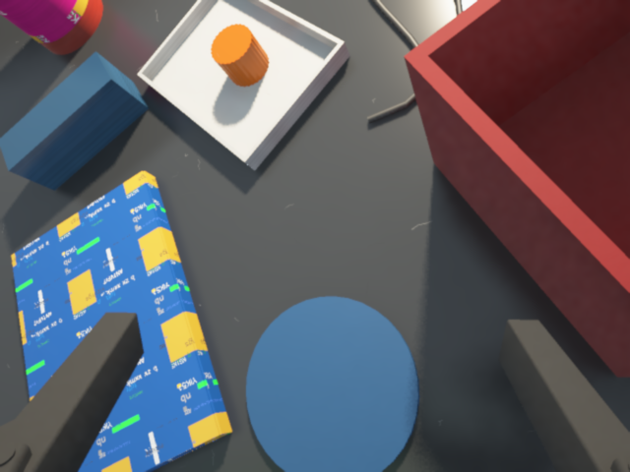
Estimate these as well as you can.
What's the distance from my viewpoint to the cap at <239, 55>?
0.27 m
depth from camera for the tray at <259, 102>
0.29 m
Next, the distance between the block at <72, 123> and the cap at <239, 55>.
0.13 m
For this image, determine the depth of the block at <72, 123>.
0.31 m
Which of the two, the book at <123, 276> or pixel <372, 258>, is further from the camera?
the book at <123, 276>
depth of the coaster at <332, 388>
0.22 m
